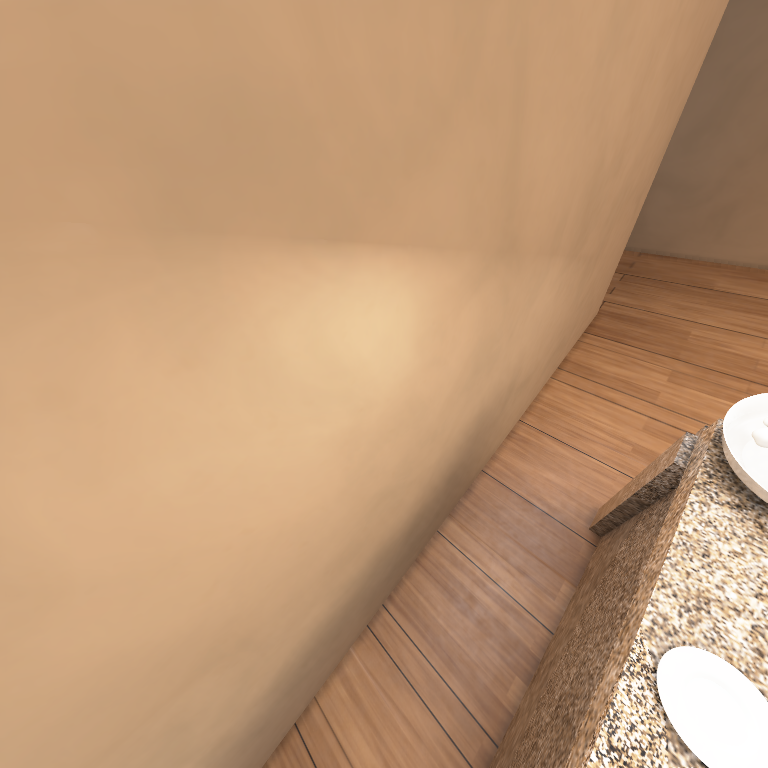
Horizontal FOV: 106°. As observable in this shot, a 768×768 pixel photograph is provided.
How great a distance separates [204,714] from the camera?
0.713 meters

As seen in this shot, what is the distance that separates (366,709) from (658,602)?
137.5cm

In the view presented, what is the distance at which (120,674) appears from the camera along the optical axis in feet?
1.535

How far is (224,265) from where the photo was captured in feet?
1.052

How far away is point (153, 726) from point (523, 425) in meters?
2.076

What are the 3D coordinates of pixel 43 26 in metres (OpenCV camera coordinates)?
(-0.225, -0.236, 0.188)

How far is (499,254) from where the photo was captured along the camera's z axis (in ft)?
2.518

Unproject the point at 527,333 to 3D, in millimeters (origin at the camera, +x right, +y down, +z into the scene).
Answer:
(640, -225, 1270)

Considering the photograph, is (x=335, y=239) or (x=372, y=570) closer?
(x=335, y=239)

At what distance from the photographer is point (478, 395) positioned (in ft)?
3.799

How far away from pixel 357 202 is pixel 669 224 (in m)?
3.712

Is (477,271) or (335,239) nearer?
(335,239)

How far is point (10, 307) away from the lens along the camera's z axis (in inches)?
8.96

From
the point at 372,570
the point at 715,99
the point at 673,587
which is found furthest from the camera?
the point at 715,99

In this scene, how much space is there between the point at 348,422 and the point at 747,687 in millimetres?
926

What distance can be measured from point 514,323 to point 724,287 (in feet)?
9.085

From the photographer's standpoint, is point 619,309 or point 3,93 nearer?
point 3,93

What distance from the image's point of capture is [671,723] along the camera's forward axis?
0.540 metres

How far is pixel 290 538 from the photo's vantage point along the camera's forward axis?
2.121 feet

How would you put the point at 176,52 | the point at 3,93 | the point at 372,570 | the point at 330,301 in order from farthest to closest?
1. the point at 372,570
2. the point at 330,301
3. the point at 176,52
4. the point at 3,93

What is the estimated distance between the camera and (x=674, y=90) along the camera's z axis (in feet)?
4.129

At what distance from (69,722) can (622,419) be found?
8.312 feet

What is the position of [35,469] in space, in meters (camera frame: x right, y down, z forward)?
(-0.344, 0.084, 0.281)
